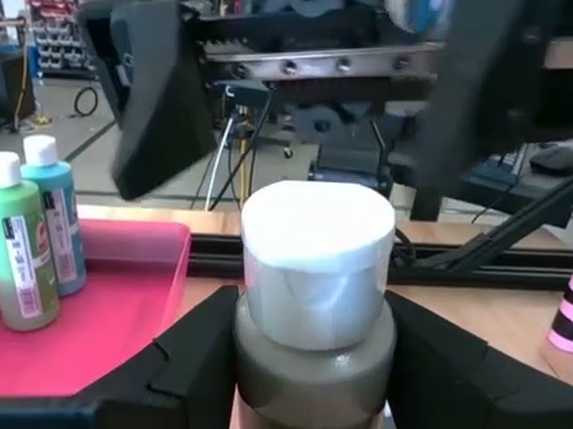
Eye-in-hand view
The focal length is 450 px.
### To get the blue bottle @ 52,214 to the brown bottle @ 313,320, which way does it have to go in the frame: down or up? Answer in JSON.
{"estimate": "down"}

### Is the green bottle @ 13,250 farther from the gripper's fingertips than 57 centimetres, taking the shortest straight path? Answer in JSON.
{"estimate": false}

### in the photo, which way should the gripper shift sideways to get in line with the blue bottle @ 52,214? Answer in JSON.
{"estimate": "left"}

### With a forward move of 10 centimetres, do the fingertips end up beyond where they'd be level with the blue bottle @ 52,214? Answer in JSON.
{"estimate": false}

### Depth check: is the blue bottle @ 52,214 closer to or farther from the camera than the brown bottle @ 313,320 is? Answer closer or farther. Answer in JSON.
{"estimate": "farther"}

### For the blue bottle @ 52,214 to end up at the brown bottle @ 313,320, does it shift right or left? Answer in JSON.
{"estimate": "right"}

